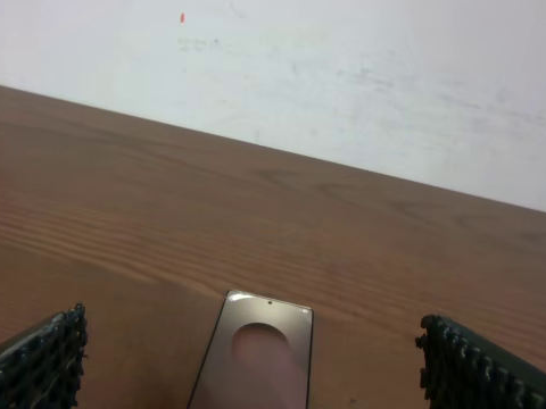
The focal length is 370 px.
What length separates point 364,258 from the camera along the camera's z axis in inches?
16.36

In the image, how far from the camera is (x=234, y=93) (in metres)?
0.578

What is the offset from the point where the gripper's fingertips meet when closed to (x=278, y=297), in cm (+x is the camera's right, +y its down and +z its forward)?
(0.8, 5.0, 24.1)

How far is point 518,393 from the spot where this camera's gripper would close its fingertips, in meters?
0.055

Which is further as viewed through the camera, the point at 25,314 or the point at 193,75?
the point at 193,75

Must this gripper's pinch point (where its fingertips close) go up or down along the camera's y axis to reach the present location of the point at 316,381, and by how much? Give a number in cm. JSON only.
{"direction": "down", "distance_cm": 9.7}

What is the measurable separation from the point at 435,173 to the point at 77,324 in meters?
0.616

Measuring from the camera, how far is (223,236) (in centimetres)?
39.2

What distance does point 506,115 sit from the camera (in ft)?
1.837

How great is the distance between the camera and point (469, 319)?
0.367m

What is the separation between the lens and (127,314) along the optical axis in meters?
0.284

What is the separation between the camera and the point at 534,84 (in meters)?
0.537

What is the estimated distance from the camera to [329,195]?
0.520m

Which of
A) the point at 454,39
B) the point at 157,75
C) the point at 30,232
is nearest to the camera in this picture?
the point at 30,232

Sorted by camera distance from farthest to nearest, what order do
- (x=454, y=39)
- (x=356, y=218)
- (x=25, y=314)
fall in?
1. (x=454, y=39)
2. (x=356, y=218)
3. (x=25, y=314)

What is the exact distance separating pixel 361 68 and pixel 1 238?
491 mm

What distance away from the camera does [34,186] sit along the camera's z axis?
0.391 m

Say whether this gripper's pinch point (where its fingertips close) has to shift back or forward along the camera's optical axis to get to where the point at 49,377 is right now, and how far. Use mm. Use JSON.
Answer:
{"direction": "back", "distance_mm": 18}

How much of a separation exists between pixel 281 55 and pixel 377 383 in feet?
1.473

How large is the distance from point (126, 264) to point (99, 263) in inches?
0.91

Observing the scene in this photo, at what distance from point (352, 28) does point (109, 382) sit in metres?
0.511

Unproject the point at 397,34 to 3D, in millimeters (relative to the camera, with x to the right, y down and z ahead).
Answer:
(174, -238, 520)

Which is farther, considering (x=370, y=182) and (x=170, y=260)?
(x=370, y=182)

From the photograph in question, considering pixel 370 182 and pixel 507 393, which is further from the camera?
pixel 370 182

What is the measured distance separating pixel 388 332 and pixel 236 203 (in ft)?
0.732

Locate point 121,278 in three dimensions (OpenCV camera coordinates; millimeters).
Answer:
(-130, 64, 312)

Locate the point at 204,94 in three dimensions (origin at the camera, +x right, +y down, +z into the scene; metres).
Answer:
(-0.110, -0.174, 0.584)
